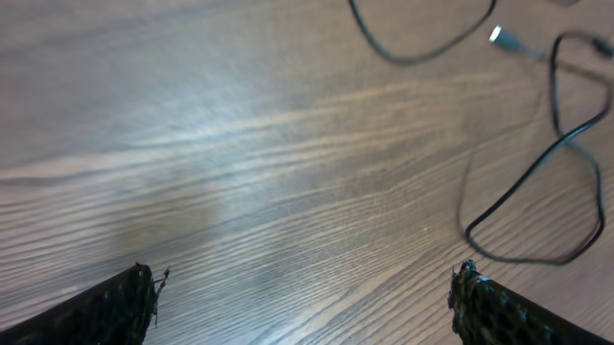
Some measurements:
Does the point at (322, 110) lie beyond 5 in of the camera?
Yes
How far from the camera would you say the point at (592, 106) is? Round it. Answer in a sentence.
I'd estimate 16 in.
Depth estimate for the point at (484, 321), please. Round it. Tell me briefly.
About 3 in from the camera.
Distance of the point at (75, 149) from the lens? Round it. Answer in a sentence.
It's 8 in away.
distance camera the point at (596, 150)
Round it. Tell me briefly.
Looks like 16 in.
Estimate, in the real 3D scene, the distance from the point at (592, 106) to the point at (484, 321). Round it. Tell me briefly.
Approximately 18 in.
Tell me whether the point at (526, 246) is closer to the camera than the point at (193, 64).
No
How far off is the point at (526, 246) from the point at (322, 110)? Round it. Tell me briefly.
Approximately 11 in.
